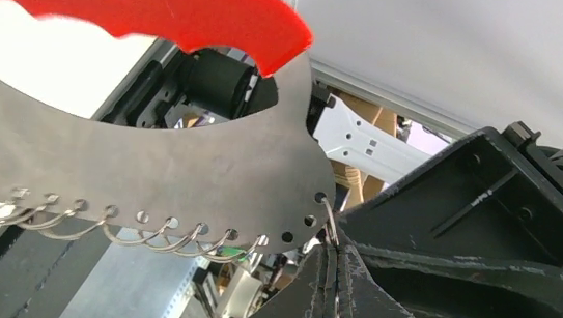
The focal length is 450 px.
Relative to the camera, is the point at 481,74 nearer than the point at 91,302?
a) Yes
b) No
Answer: b
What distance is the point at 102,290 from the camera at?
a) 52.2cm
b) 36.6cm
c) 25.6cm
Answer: a
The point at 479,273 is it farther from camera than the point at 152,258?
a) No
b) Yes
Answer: a
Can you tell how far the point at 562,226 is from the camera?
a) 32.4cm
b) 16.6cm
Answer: b
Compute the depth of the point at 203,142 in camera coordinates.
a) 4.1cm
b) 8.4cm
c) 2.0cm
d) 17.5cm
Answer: d
